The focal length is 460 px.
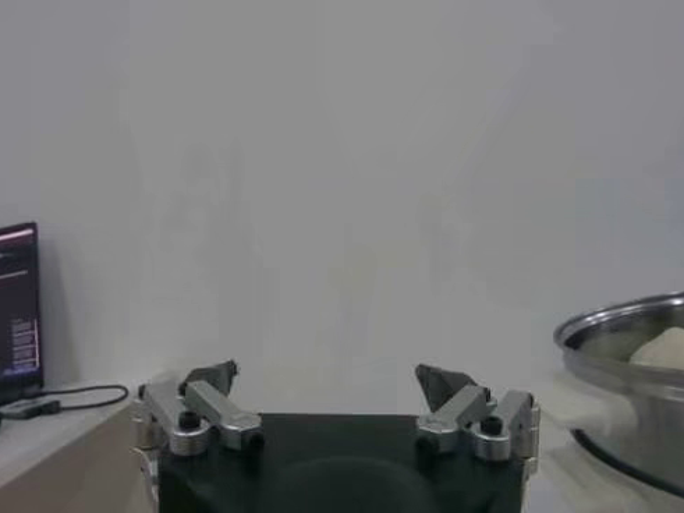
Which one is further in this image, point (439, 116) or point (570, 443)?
point (439, 116)

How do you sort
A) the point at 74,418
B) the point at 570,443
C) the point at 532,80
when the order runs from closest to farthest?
the point at 570,443 → the point at 74,418 → the point at 532,80

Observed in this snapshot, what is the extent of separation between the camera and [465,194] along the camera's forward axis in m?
0.647

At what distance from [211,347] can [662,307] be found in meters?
0.554

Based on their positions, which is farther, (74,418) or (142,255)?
(142,255)

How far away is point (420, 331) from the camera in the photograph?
2.130 feet

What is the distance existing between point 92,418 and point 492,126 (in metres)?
0.614

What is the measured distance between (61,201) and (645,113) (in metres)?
0.849

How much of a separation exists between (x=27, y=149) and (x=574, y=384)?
809 millimetres

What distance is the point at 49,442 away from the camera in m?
0.407

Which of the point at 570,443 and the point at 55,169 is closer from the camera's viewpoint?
the point at 570,443

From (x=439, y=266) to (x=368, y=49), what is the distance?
327 millimetres

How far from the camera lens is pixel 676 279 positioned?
2.021ft

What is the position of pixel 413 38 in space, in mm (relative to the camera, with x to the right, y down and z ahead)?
(100, -309, 657)

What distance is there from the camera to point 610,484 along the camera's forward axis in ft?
1.042

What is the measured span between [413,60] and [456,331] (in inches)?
15.12

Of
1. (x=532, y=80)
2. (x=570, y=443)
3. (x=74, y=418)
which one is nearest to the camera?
(x=570, y=443)

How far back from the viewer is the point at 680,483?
10.92 inches

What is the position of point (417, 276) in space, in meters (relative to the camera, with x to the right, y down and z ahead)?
(0.104, 0.028, 0.650)

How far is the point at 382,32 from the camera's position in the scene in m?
0.661

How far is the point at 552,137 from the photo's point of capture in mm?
637

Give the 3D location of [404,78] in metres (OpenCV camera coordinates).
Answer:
(0.088, -0.252, 0.657)

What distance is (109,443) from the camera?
2.214ft
